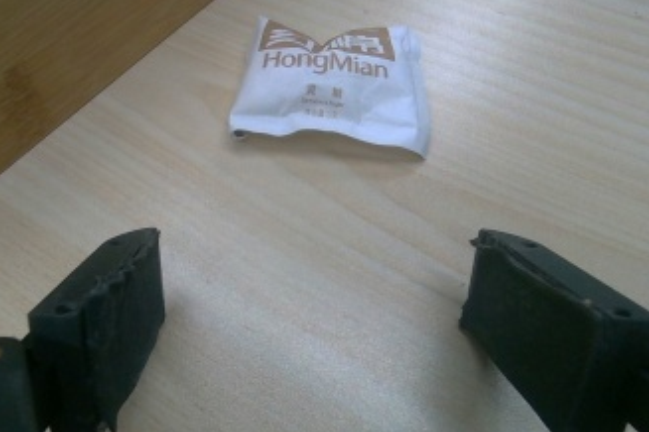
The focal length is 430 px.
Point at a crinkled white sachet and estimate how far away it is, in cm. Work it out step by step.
Location: (334, 82)
Endpoints: (244, 72), (425, 93)
Size in pixels = √((425 − 244)² + (93 − 72)²) = 182 px
Real size ≈ 5.6 cm
Distance = focal length × real size ÷ size in pixels = 430 × 5.6 ÷ 182 = 13.2 cm
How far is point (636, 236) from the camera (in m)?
0.115
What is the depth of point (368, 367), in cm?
9.8
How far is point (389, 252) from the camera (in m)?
0.113
